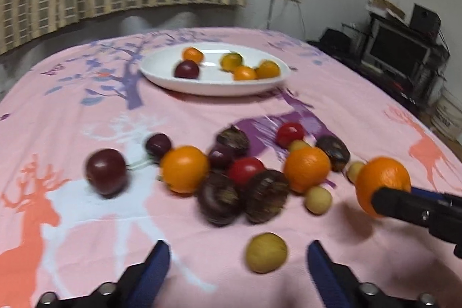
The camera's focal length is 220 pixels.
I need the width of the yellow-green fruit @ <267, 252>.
About 2.8 cm.

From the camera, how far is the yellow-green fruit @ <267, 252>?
About 13.5 cm.

